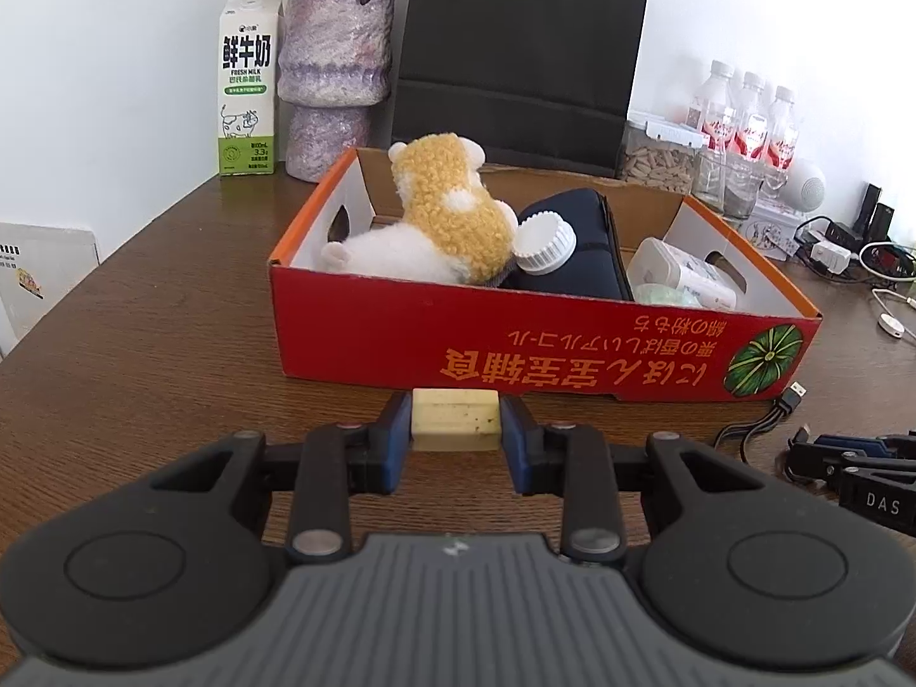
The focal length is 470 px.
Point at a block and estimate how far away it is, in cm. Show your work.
Location: (454, 419)
Edge pixels: (455, 389), (455, 452)
Apparent size = 452 - 389 = 63 px
Real size ≈ 1.8 cm
Depth = focal length × real size / apparent size = 470 × 1.8 / 63 = 13.4 cm
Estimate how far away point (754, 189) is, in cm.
44.9
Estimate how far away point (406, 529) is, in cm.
17.9
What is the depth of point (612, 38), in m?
0.437
